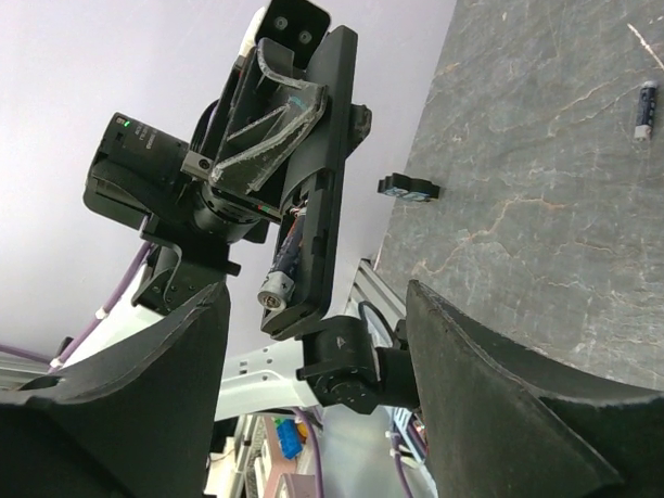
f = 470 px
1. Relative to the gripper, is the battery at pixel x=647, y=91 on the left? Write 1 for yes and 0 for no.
0
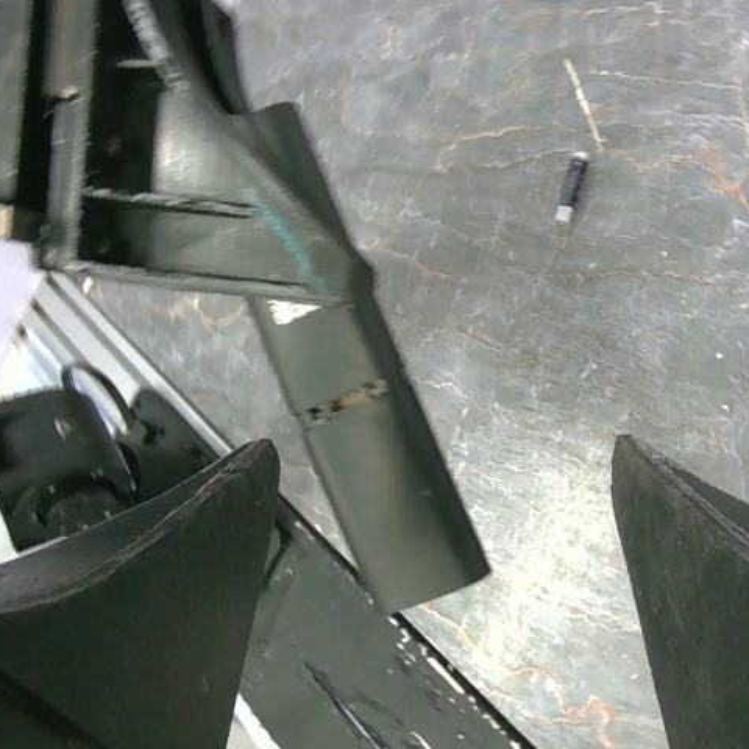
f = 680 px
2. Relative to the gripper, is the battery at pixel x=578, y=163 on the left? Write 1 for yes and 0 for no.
0
